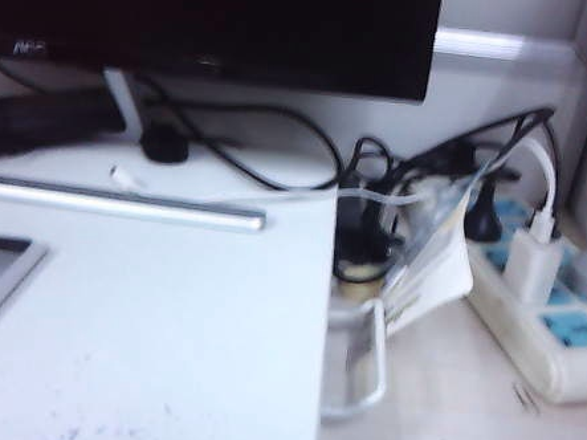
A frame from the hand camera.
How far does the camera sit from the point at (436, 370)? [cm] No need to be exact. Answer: Approximately 37 centimeters.
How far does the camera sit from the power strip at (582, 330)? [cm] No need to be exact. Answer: Approximately 37 centimeters.
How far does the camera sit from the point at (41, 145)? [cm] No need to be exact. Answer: Approximately 50 centimeters.
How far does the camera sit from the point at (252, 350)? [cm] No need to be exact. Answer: Approximately 29 centimeters.
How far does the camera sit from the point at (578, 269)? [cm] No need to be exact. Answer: Approximately 40 centimeters.
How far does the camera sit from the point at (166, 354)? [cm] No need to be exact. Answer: Approximately 29 centimeters.
